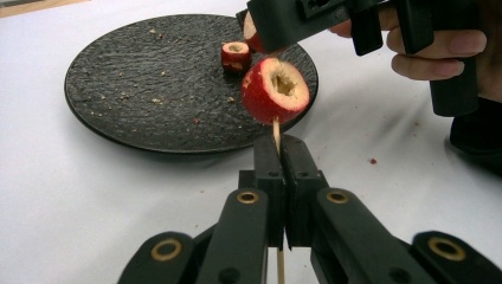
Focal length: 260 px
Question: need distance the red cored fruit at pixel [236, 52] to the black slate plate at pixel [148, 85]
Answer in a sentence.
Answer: From the red cored fruit at pixel [236, 52] to the black slate plate at pixel [148, 85] it is 8.2 cm.

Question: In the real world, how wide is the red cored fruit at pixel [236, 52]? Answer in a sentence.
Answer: The red cored fruit at pixel [236, 52] is approximately 2.7 cm in width.

